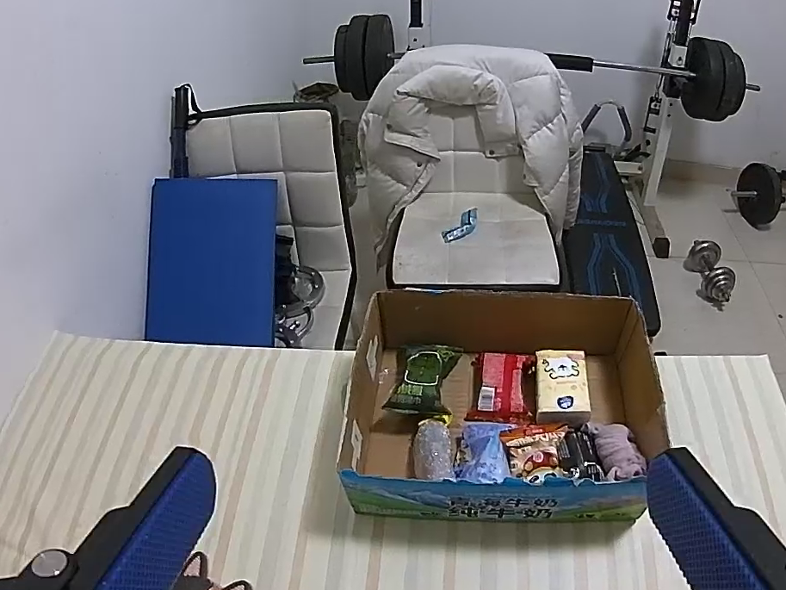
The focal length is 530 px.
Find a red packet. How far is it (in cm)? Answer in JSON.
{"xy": [501, 383], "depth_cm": 63.7}
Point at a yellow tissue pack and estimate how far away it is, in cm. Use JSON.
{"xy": [561, 386], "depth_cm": 61.1}
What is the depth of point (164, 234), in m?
1.07
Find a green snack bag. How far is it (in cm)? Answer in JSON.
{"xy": [422, 378], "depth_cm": 62.9}
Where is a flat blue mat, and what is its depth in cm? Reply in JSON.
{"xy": [209, 257], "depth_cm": 109.3}
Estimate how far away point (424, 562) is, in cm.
52.4
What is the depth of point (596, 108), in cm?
202.5
